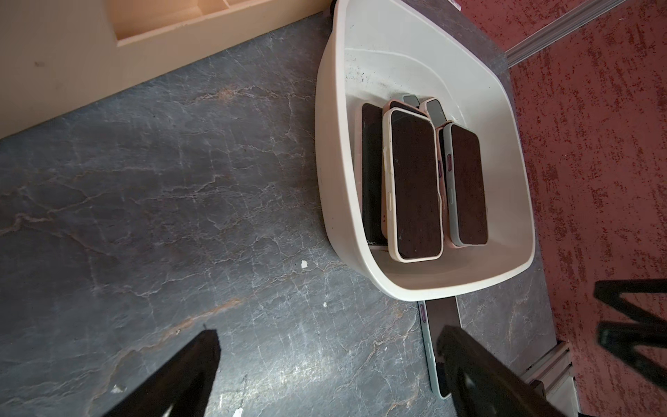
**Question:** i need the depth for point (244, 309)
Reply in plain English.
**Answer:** Around 7.5 inches.

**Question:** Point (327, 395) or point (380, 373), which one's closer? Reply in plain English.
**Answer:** The nearer one is point (327, 395).

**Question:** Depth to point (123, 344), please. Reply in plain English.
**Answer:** The camera is 5.8 inches from point (123, 344).

